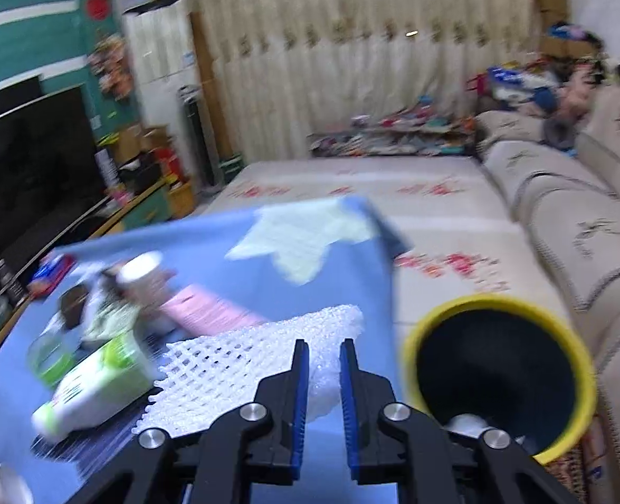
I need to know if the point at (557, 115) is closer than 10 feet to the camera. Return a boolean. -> true
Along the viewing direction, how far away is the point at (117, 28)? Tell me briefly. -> Roughly 6.0 feet from the viewpoint.
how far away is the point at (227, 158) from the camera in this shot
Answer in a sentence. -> The depth is 9.2 feet.
